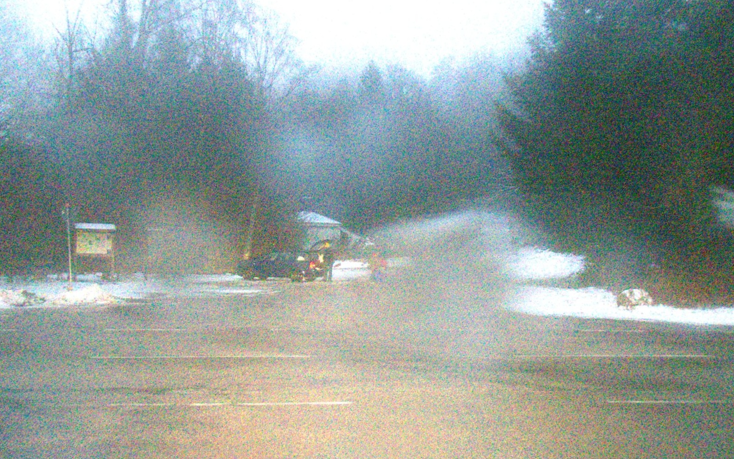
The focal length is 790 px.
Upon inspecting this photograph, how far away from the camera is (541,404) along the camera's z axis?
25.6 feet

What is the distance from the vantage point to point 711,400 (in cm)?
812

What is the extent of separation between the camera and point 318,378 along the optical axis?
9122 mm

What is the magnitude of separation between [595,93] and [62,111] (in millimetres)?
21946

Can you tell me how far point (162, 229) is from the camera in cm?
3527

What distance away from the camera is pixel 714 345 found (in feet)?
40.5

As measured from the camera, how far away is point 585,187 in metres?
35.5

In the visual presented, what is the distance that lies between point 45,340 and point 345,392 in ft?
21.3

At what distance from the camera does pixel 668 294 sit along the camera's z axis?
74.8 feet

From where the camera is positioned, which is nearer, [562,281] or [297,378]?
[297,378]

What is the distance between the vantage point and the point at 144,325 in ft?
49.2

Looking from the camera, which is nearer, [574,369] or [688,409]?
[688,409]

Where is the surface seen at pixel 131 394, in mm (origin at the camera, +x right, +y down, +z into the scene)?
(-2432, 1625, 8107)

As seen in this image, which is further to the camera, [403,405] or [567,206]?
[567,206]

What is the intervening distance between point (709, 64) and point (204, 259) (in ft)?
83.9

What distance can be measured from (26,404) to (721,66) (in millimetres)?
30645

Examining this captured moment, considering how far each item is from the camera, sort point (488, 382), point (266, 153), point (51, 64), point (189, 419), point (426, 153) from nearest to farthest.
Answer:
1. point (189, 419)
2. point (488, 382)
3. point (51, 64)
4. point (266, 153)
5. point (426, 153)

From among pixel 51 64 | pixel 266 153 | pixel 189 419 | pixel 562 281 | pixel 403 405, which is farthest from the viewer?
pixel 266 153

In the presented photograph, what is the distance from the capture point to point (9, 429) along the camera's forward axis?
259 inches

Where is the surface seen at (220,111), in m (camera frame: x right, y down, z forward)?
(-6.45, -4.96, 34.72)

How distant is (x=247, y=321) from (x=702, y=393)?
987cm

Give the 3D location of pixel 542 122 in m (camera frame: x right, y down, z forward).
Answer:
(8.38, -4.87, 37.76)

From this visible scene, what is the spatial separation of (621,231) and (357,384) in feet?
100
